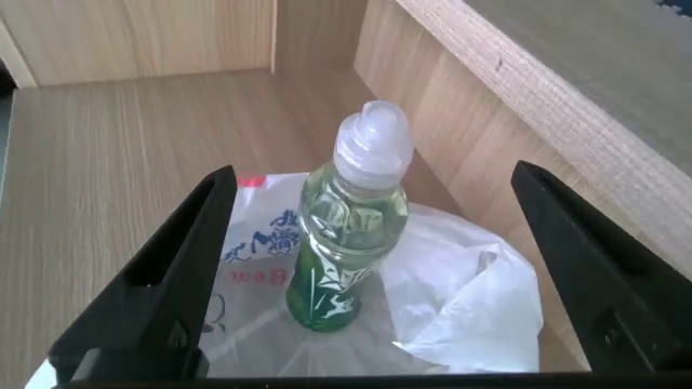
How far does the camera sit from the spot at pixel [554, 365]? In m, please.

0.302

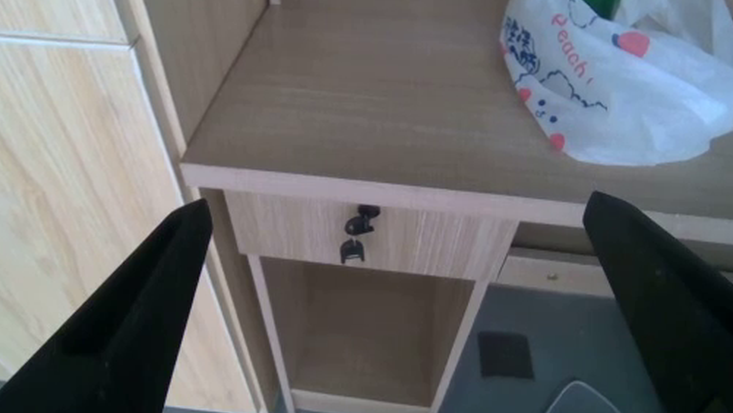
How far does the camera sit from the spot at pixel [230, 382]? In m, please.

0.737

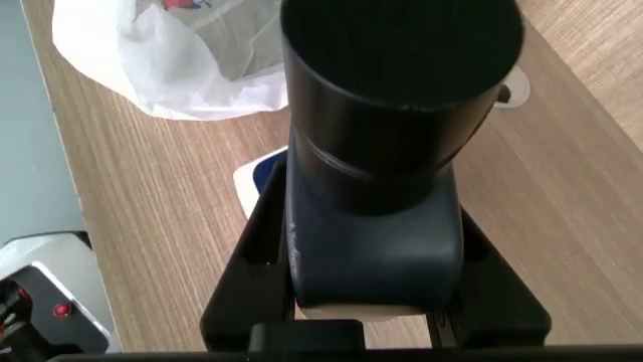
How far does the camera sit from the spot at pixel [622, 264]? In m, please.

0.263

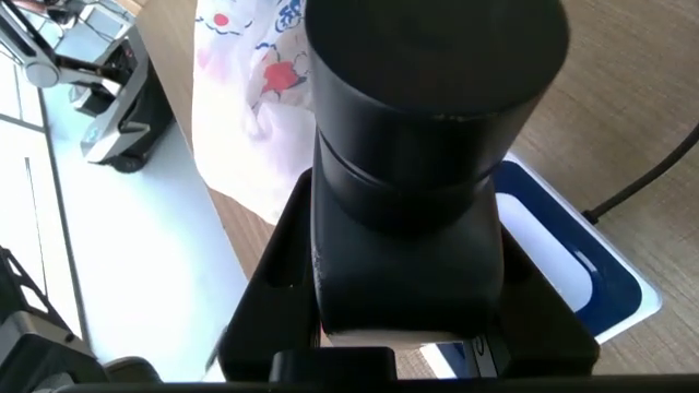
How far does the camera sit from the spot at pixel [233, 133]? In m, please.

0.302

